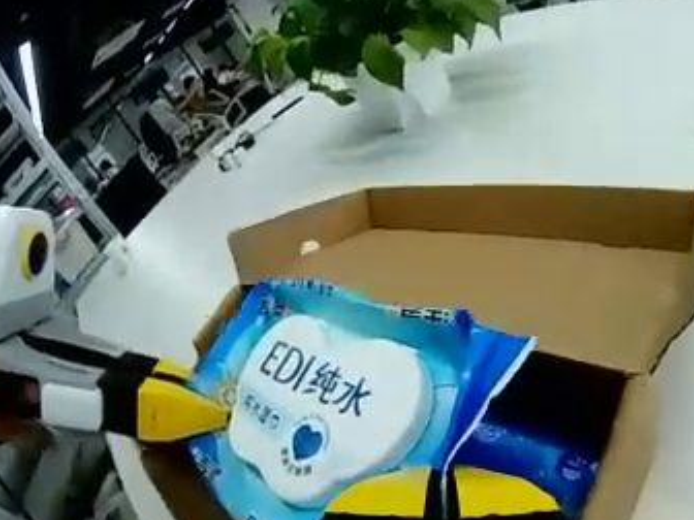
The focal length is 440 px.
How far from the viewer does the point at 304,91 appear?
1433 millimetres

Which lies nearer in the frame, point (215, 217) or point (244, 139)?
point (215, 217)

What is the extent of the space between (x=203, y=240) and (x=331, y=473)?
28.85 inches

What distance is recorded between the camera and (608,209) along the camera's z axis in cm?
24.4

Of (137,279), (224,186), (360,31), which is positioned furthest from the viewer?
(224,186)

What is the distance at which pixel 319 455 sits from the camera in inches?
5.81

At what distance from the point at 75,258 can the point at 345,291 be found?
2231mm

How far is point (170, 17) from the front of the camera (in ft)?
17.785

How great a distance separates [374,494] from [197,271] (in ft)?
2.192

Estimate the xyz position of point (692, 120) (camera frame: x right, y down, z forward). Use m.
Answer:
(0.319, -0.141, 0.302)

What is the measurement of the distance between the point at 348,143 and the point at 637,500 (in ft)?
2.207

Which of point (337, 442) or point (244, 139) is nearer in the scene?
point (337, 442)

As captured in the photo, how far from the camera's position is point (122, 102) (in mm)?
5533

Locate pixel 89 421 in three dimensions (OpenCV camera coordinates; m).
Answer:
(-0.127, 0.073, 0.171)

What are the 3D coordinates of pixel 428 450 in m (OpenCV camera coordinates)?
(0.024, 0.061, 0.128)

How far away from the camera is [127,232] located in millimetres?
2416

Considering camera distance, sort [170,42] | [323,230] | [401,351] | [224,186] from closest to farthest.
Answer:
[401,351] < [323,230] < [224,186] < [170,42]

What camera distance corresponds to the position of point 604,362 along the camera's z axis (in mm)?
129

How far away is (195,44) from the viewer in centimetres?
570.4

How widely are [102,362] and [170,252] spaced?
0.739 m

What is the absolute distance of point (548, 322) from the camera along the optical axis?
167 millimetres

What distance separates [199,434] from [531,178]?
0.347 m
